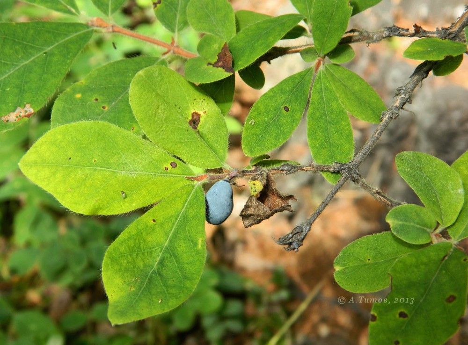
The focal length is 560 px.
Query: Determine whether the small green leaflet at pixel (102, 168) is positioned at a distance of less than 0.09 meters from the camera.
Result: no
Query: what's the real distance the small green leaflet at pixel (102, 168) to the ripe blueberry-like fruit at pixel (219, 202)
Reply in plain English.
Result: A straight line from the small green leaflet at pixel (102, 168) to the ripe blueberry-like fruit at pixel (219, 202) would be 0.029 meters long.
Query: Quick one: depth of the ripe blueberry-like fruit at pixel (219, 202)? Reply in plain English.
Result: The distance from the camera to the ripe blueberry-like fruit at pixel (219, 202) is 0.136 meters.
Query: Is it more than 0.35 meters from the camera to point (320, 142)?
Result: no
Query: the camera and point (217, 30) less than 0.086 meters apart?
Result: no
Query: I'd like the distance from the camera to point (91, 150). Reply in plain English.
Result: Measured from the camera, point (91, 150) is 0.131 meters away.
